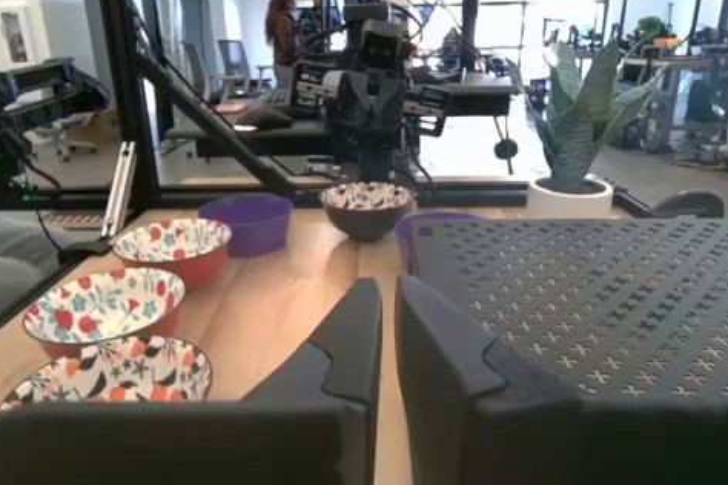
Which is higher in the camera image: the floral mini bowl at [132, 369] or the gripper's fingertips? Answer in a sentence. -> The gripper's fingertips are higher in the camera image.
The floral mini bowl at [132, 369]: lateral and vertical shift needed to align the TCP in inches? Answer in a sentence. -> Centering the claw on the floral mini bowl at [132, 369] means moving it 6.0 in to the left and 6.4 in down.
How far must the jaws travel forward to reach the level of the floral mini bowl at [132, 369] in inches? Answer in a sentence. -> Projected onto the approach axis, the distance from the fingertips to the floral mini bowl at [132, 369] comes to 7.2 in.
